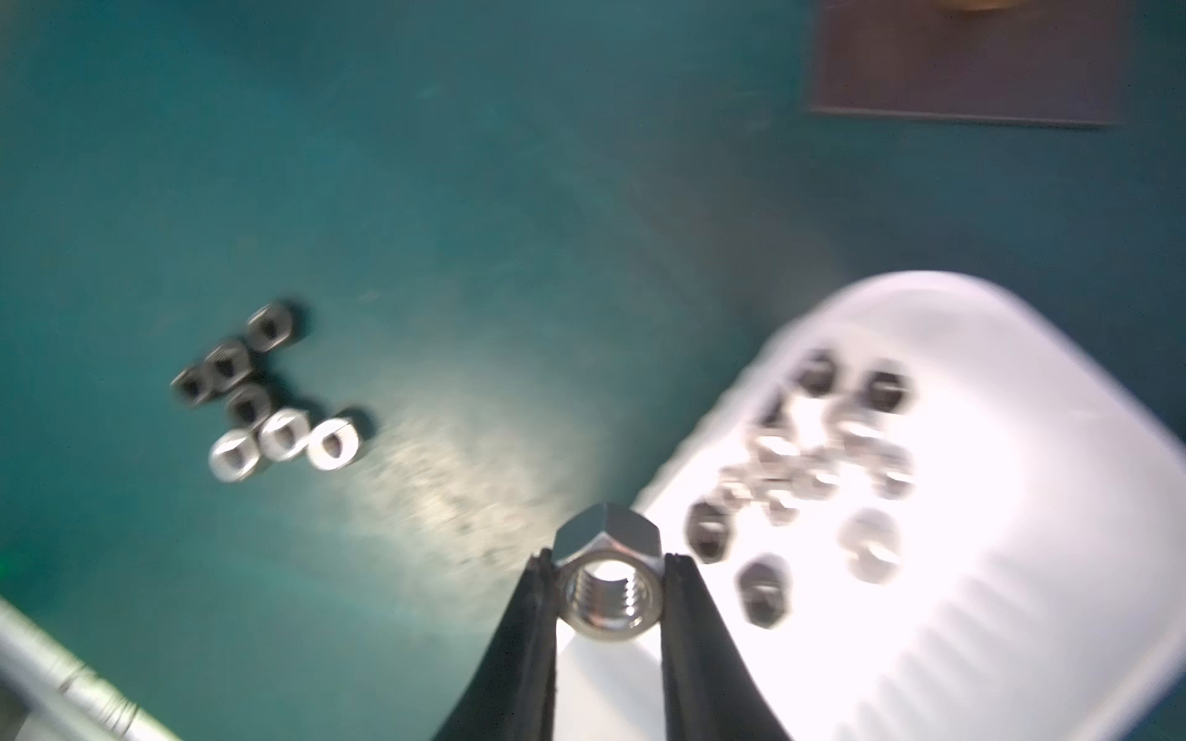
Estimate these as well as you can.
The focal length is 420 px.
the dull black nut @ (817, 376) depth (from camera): 20.5 centimeters.
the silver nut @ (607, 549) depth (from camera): 8.3 centimeters.
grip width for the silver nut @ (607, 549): 2.2 centimeters.
